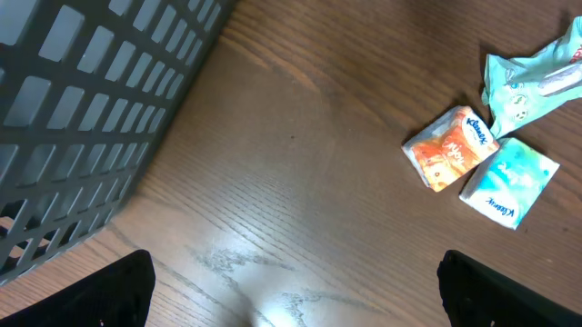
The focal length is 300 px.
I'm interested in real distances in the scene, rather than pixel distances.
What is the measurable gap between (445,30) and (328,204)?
0.713 feet

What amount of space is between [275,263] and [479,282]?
265mm

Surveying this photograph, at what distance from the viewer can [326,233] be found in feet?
1.034

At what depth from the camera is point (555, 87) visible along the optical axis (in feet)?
0.850

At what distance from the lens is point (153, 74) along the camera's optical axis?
0.735ft

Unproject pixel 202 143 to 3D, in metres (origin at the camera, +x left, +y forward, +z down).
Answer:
(0.098, 0.320, -0.023)

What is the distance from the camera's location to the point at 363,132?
0.310 metres

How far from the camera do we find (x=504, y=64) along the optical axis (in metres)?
0.269

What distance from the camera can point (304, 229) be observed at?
316 mm

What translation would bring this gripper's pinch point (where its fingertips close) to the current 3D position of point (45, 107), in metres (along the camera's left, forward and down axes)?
(0.123, 0.050, -0.062)

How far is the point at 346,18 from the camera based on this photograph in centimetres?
30.8

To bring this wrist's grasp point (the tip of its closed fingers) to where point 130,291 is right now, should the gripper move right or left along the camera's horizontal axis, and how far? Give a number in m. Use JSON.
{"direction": "left", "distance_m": 0.045}

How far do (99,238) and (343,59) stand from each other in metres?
0.334

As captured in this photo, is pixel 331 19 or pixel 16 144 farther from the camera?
pixel 331 19

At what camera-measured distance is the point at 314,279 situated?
317mm

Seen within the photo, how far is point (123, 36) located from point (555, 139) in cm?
39.1

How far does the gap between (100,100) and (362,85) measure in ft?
0.768

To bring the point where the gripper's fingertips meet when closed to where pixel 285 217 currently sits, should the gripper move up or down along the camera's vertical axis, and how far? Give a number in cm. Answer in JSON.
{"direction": "down", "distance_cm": 2.3}

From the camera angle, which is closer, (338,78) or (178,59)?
(178,59)

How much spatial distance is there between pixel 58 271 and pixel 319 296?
29.8cm

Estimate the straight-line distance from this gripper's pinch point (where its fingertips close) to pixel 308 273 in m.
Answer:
0.239

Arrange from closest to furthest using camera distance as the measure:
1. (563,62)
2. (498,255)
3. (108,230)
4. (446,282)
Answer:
1. (446,282)
2. (563,62)
3. (498,255)
4. (108,230)

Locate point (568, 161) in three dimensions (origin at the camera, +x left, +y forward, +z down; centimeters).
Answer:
(-28.1, 29.8, -0.3)

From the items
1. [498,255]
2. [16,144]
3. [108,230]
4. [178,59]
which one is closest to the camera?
[16,144]

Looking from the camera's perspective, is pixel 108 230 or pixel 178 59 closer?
pixel 178 59

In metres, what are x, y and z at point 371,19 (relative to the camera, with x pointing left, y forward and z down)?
(-0.082, 0.307, -0.152)

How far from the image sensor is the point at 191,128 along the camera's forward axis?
321 mm
